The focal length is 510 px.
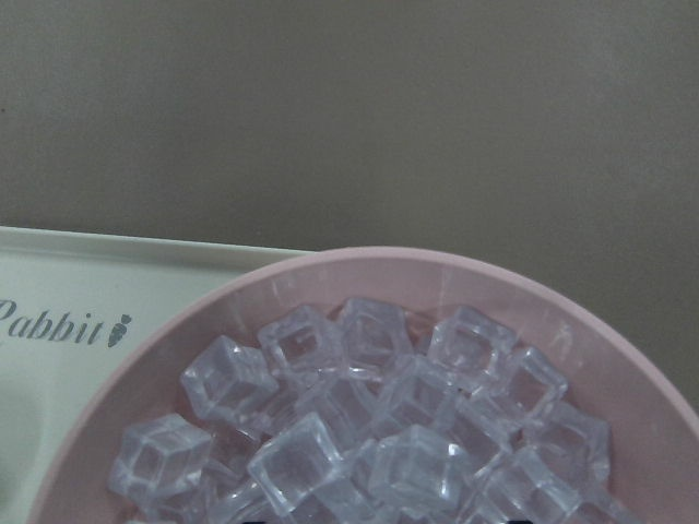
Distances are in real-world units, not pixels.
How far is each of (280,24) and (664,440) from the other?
0.274 metres

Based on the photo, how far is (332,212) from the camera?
0.265 m

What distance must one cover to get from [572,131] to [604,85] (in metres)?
0.033

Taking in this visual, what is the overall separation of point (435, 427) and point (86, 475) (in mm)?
108

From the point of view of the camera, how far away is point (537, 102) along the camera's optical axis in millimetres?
274

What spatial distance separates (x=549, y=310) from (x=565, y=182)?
135 mm

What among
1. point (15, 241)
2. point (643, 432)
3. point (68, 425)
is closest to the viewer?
point (643, 432)

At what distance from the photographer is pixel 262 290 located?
156mm

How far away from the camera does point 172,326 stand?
0.491 feet

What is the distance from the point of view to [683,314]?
0.245 metres

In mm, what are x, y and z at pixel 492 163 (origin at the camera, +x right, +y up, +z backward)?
(75, 54, -267)

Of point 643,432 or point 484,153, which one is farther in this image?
point 484,153

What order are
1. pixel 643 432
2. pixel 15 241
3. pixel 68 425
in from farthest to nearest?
pixel 15 241
pixel 68 425
pixel 643 432

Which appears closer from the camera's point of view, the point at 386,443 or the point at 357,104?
the point at 386,443

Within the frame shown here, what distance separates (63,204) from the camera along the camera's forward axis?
0.893 feet

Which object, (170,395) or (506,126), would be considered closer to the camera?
(170,395)

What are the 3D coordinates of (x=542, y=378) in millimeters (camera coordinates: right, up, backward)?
(63, -37, -166)

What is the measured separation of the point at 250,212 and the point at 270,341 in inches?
4.40

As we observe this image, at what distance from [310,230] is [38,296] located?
14.2 cm

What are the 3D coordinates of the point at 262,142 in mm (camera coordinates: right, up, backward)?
(-47, 67, -276)

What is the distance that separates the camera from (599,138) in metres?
0.268

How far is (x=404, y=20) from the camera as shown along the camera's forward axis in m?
0.290

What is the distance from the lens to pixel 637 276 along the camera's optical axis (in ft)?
0.819
